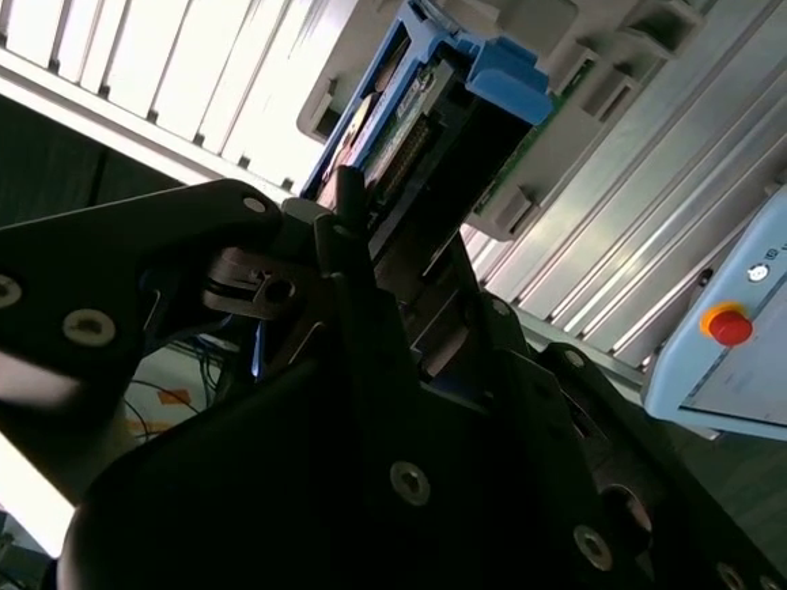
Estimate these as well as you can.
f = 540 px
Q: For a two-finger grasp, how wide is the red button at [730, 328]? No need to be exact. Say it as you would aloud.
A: Three centimetres.
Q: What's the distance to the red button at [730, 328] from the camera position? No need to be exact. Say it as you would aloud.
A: Forty-four centimetres.
